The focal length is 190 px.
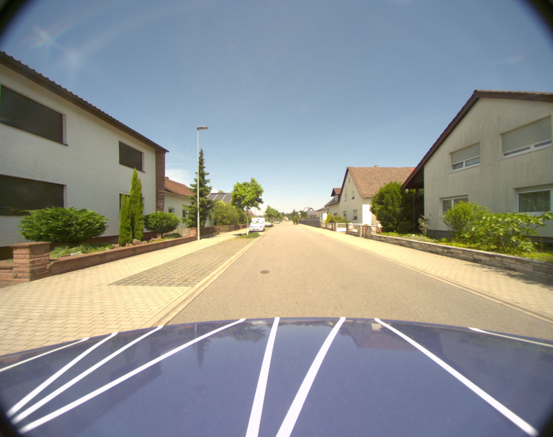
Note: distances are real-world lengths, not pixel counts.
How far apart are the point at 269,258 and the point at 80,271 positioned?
6.05 m

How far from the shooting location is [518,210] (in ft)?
29.9

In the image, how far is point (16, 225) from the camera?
21.7 ft

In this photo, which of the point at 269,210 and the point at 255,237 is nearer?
the point at 255,237

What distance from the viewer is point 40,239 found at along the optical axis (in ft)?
19.3

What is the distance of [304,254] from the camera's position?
28.1 ft

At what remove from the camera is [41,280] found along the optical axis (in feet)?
15.9

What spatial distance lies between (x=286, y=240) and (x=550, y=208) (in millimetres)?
12335

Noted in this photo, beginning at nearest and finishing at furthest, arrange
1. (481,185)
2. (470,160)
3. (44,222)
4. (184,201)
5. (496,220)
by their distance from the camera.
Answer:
(44,222), (496,220), (481,185), (470,160), (184,201)

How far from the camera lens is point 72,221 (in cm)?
621

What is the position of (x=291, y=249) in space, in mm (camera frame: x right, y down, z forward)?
(722, 1478, 9782)

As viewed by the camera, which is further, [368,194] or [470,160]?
[368,194]

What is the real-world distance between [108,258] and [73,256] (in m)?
0.87

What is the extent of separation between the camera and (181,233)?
45.6 feet

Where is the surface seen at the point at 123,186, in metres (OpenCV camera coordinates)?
(-8.80, -1.94, 11.08)

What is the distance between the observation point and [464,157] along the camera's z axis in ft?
38.0

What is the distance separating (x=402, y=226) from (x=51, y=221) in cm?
2018

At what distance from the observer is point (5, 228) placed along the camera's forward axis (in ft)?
20.9

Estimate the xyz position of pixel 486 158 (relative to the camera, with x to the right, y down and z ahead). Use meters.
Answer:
(11.02, -3.27, 10.23)

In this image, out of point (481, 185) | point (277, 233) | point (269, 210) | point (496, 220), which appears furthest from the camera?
point (269, 210)

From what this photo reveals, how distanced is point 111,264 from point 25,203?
380 cm

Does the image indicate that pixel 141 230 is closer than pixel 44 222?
No

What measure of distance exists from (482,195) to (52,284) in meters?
17.8
